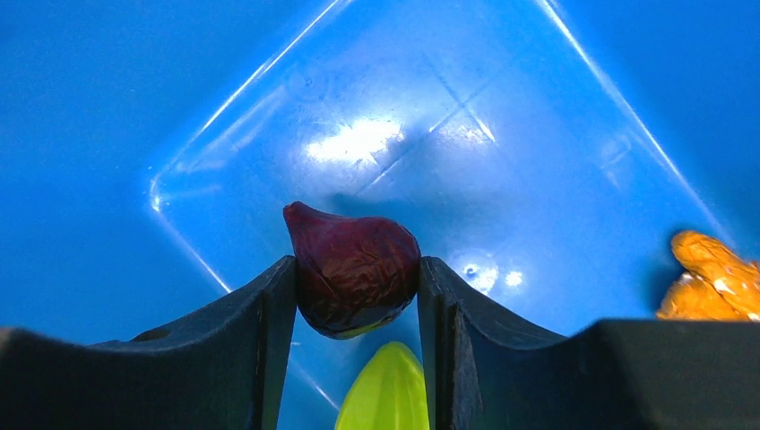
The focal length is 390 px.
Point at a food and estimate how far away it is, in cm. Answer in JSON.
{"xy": [357, 253], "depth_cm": 13.1}
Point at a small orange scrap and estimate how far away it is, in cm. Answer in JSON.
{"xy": [713, 293], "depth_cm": 19.5}
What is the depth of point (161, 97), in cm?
18.5
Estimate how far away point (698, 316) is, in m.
0.197
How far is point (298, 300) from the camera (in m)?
0.134
